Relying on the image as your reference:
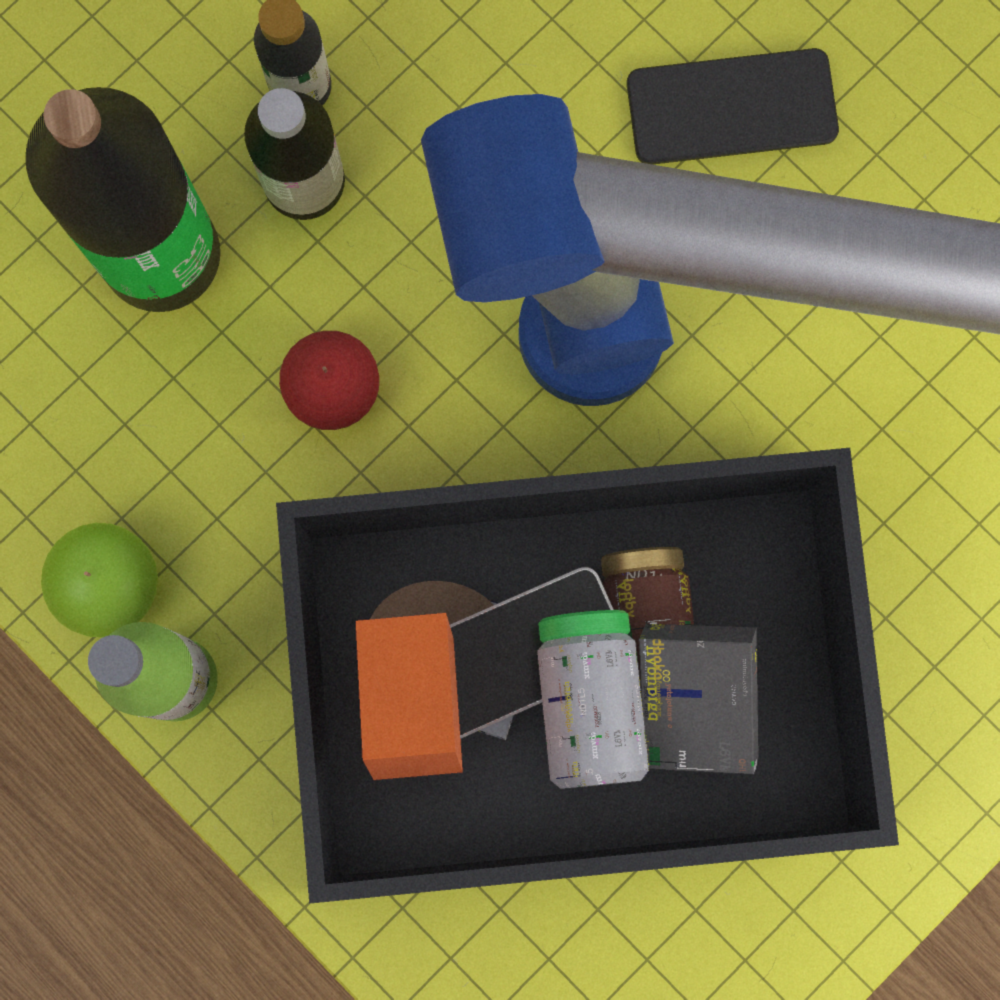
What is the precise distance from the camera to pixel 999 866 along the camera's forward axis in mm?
2141

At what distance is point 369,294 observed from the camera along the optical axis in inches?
57.62

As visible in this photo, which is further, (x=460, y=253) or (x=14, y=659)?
(x=14, y=659)

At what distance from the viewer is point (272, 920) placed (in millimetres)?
2134

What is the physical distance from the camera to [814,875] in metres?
1.407

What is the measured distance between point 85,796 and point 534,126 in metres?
1.308

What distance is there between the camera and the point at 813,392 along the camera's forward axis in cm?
145.4

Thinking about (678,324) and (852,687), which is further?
(678,324)

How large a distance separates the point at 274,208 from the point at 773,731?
522 millimetres

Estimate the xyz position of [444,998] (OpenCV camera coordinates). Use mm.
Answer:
(-38, 346, 1396)

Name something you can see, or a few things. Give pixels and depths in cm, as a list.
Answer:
- bottle (291, 50): 137.2 cm

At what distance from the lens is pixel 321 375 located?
4.558ft

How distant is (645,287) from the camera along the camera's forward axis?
130.4 centimetres

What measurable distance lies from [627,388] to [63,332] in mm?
411

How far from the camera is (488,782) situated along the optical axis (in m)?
1.413

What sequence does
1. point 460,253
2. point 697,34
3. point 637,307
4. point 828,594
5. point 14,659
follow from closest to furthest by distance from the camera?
point 460,253, point 637,307, point 828,594, point 697,34, point 14,659

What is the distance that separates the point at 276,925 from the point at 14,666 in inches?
15.62

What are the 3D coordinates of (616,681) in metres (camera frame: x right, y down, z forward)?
(0.075, 0.116, 1.287)
